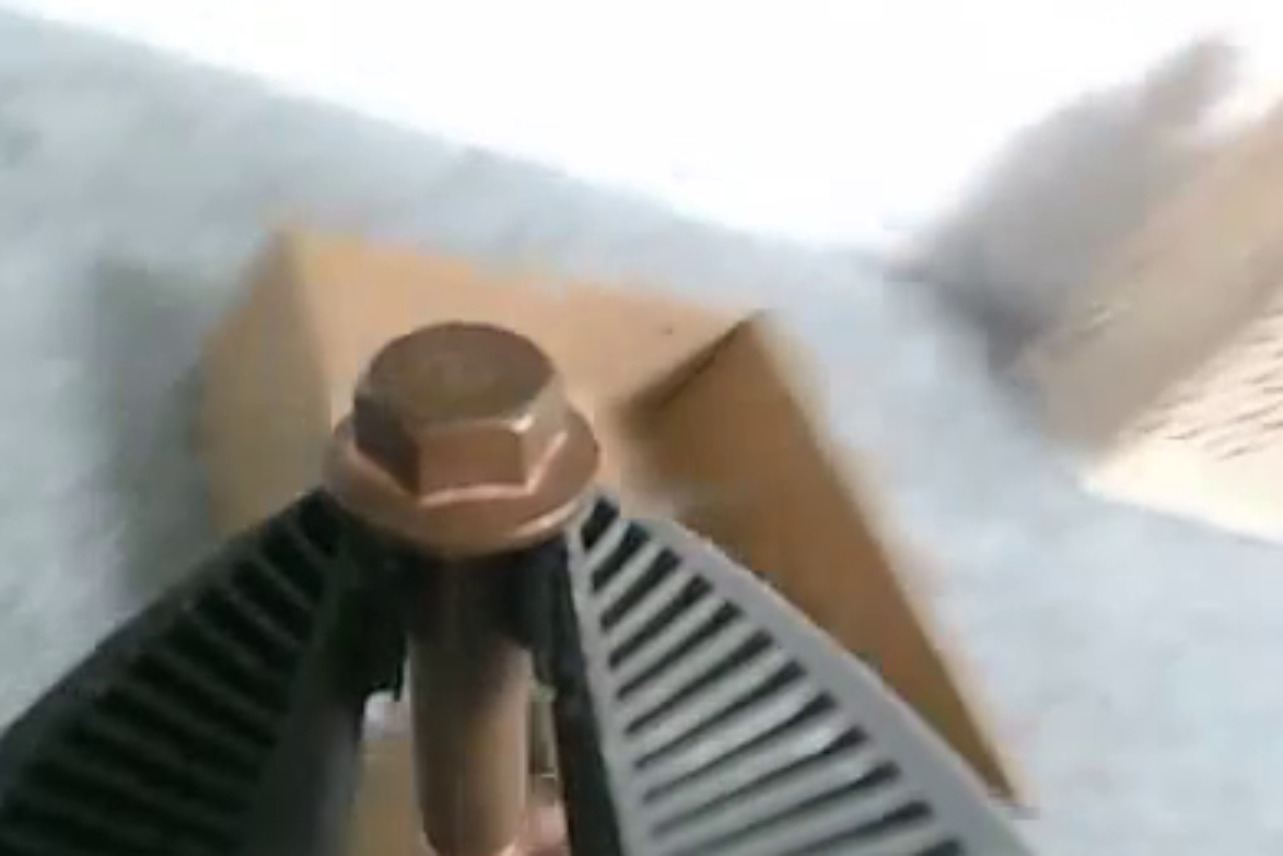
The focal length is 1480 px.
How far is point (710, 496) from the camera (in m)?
0.437
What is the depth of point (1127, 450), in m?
0.581
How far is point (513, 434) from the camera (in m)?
0.112
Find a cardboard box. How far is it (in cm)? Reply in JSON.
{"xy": [707, 428], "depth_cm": 43.9}
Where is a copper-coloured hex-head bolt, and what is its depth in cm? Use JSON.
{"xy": [461, 447], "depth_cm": 11.2}
